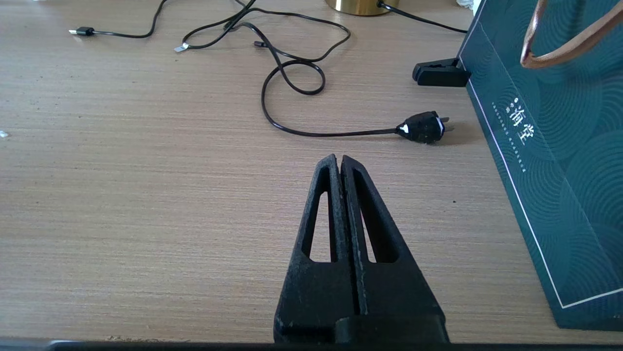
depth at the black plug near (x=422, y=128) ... 34.0cm
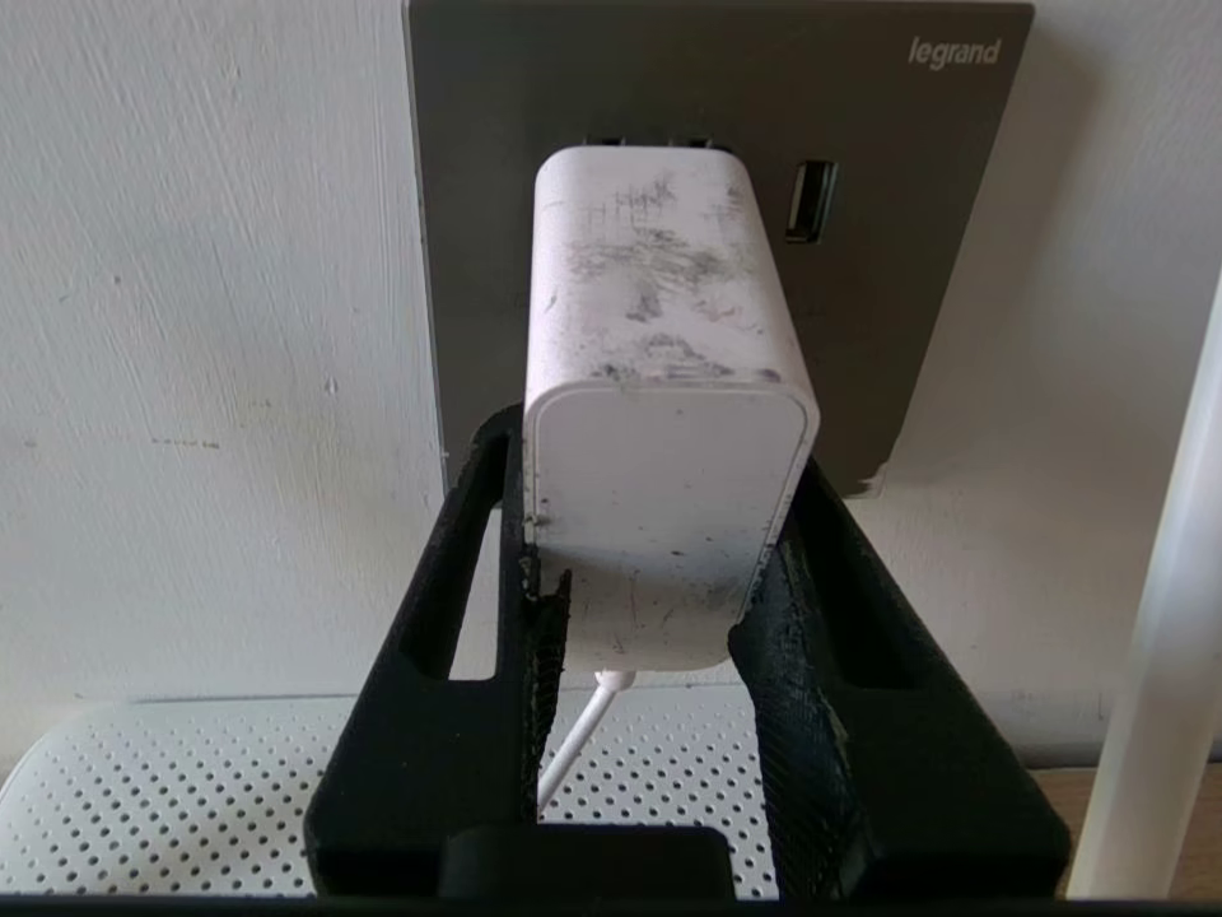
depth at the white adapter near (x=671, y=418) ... 8.5cm
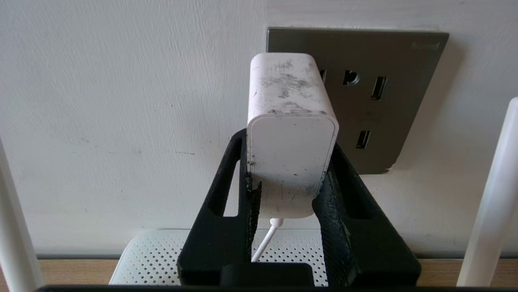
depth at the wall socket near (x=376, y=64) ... 13.1cm
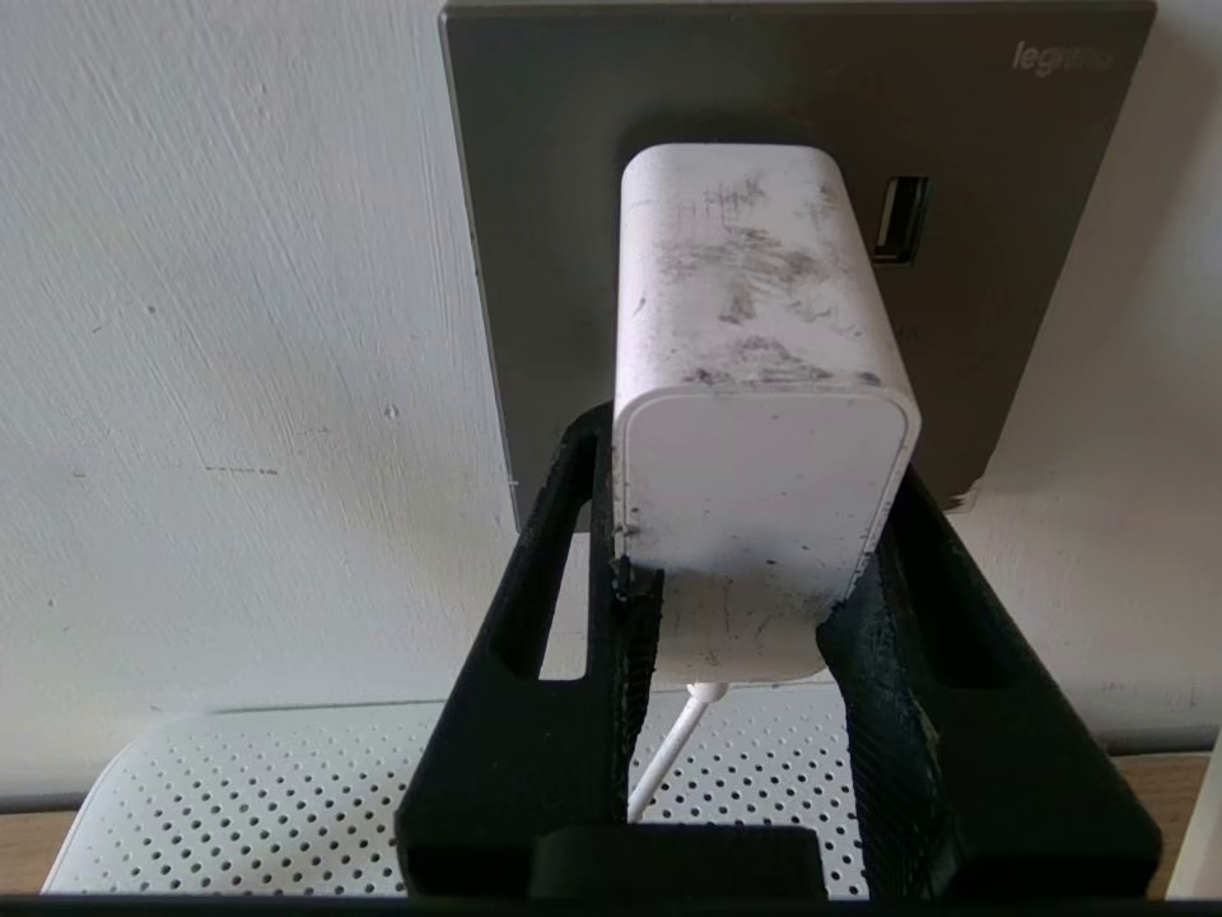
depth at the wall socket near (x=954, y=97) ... 10.5cm
